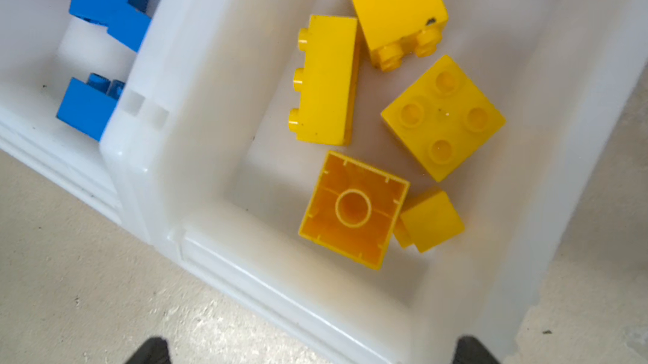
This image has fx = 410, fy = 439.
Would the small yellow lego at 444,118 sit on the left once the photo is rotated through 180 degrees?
Yes.

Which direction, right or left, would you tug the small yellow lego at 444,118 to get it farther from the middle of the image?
Right.

